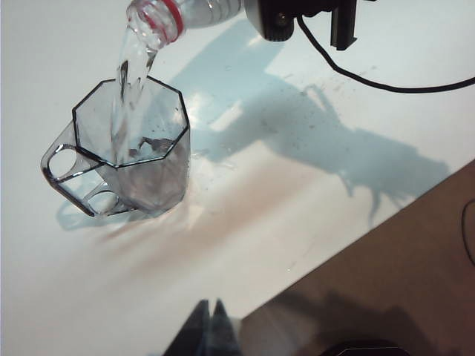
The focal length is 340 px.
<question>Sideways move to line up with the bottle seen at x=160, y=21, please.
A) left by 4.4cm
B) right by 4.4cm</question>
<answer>A</answer>
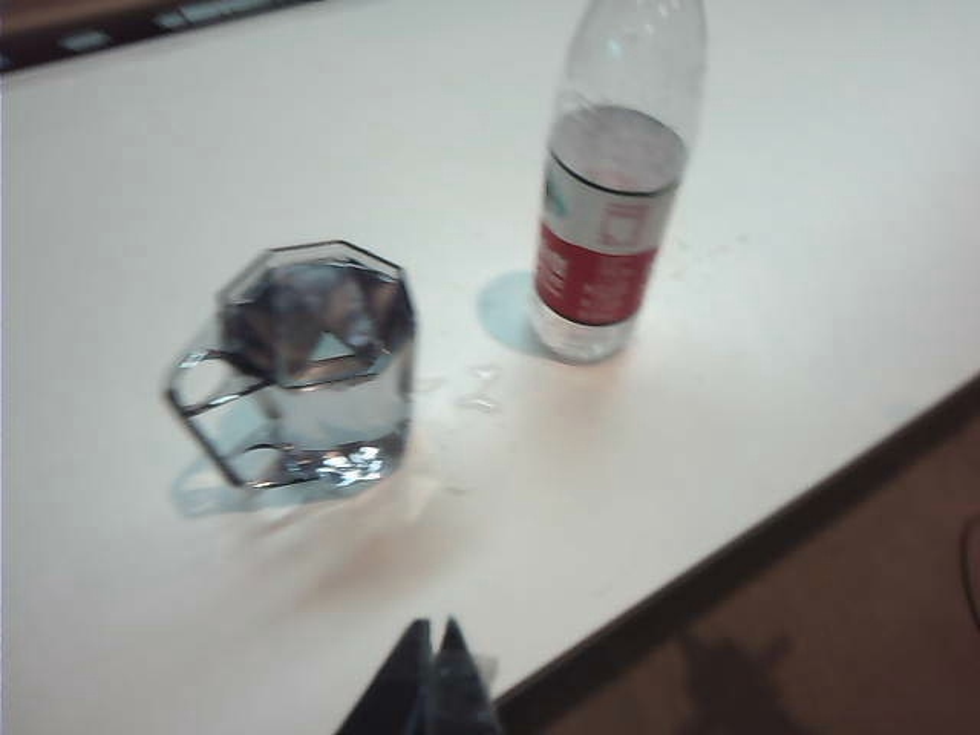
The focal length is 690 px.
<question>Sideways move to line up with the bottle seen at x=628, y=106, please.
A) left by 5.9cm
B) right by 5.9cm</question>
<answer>B</answer>
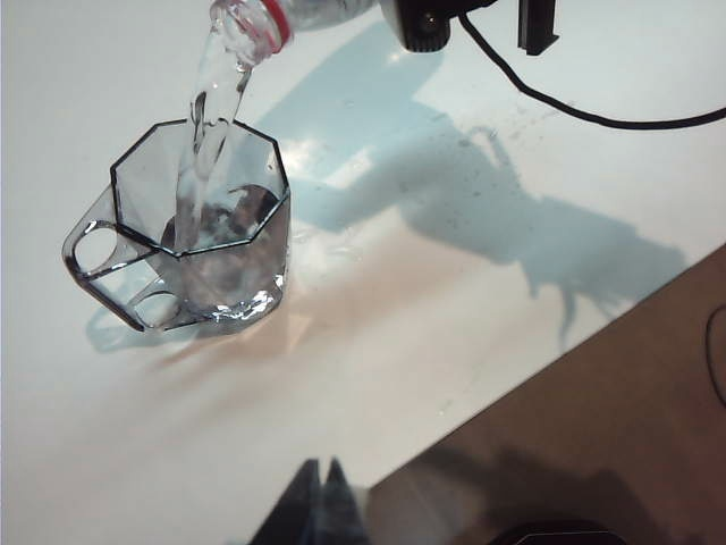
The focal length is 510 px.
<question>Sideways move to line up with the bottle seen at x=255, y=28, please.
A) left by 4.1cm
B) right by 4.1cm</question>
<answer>A</answer>
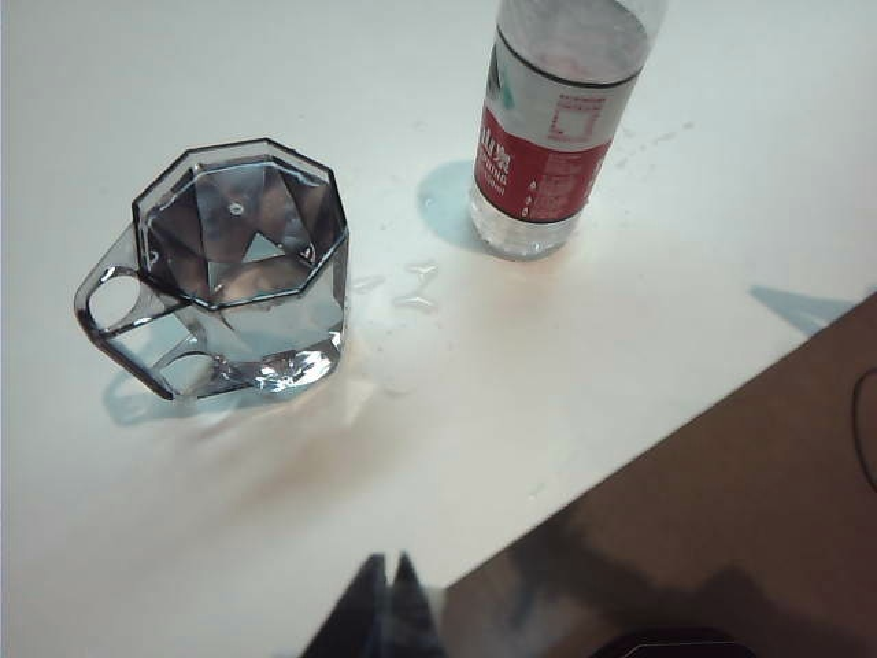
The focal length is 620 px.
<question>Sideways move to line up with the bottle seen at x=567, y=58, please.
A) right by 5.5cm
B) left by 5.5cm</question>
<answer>A</answer>
